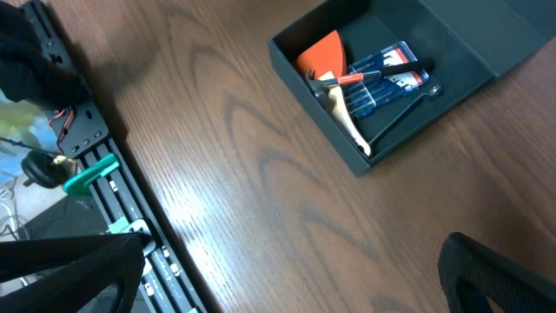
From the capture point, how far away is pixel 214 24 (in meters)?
0.45

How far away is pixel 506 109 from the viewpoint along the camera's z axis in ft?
1.27

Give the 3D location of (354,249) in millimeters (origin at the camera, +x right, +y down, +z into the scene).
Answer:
(101, 120, 359)

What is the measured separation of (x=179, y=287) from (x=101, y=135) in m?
0.24

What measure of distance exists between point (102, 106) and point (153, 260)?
251 millimetres

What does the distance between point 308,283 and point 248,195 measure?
0.448ft

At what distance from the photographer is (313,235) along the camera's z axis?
0.37m

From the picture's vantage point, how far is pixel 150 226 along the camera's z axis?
36.7 centimetres

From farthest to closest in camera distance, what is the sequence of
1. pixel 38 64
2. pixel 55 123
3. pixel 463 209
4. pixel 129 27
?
pixel 129 27, pixel 55 123, pixel 463 209, pixel 38 64

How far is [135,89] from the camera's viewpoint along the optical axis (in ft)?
1.43

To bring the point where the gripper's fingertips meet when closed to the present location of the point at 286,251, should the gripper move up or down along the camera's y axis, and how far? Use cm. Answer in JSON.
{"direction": "down", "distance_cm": 9.0}

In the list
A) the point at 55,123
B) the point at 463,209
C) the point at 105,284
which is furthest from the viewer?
the point at 55,123

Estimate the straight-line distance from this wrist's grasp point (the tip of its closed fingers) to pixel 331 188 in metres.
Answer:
0.29

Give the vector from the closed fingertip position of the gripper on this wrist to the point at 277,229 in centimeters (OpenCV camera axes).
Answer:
(0.3, 6.3, 27.8)

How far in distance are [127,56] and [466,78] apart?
0.49 m

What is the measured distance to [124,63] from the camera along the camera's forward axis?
1.475 ft

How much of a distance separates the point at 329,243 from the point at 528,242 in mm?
244

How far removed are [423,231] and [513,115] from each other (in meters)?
0.21

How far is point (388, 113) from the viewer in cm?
39.0

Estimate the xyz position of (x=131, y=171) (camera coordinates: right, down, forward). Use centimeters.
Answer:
(-20.2, 2.3, 39.5)

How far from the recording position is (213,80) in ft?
1.41

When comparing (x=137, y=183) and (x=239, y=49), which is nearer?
(x=137, y=183)

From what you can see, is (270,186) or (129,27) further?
(129,27)

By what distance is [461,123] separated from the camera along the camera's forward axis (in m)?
0.39

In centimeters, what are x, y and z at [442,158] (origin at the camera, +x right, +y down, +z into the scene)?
(22.5, 0.5, 37.7)

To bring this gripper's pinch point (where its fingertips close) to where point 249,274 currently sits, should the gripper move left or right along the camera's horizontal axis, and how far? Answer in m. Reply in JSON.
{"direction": "left", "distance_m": 0.033}
